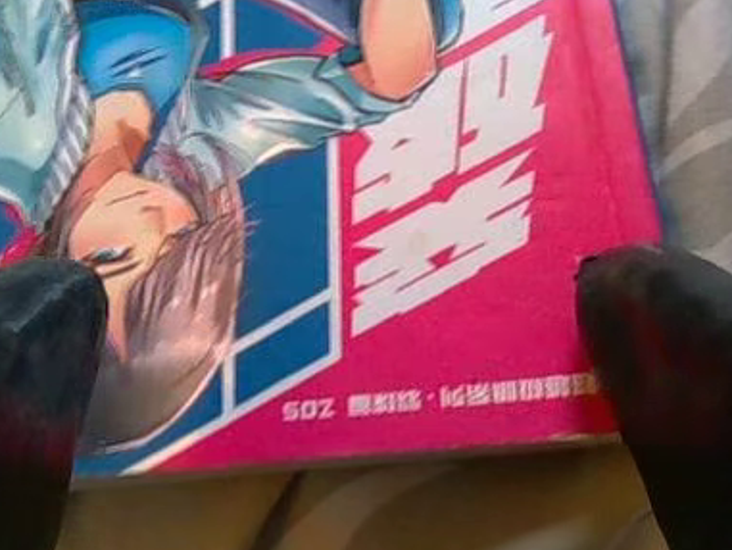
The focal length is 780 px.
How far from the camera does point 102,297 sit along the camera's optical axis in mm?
99

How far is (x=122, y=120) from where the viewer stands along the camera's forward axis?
132 mm

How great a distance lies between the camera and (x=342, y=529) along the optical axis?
0.110m

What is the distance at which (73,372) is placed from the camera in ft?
0.286

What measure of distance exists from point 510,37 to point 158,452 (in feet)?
0.267

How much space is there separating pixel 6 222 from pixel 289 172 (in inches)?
1.98

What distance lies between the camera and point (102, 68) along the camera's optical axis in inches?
5.40

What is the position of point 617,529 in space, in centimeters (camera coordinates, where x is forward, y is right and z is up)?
(10.2, 3.3, -3.4)

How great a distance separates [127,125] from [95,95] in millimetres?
10

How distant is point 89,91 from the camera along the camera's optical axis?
0.445 feet

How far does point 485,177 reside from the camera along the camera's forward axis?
11.2 centimetres

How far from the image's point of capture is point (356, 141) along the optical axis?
119 millimetres

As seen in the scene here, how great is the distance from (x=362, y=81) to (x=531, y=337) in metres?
0.049

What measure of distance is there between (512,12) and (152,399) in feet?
0.264

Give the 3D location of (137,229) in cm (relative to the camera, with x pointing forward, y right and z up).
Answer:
(12.3, -3.7, 0.7)

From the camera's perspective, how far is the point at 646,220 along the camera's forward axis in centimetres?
10.5

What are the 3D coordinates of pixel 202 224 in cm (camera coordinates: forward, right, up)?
(12.1, -2.6, 0.8)
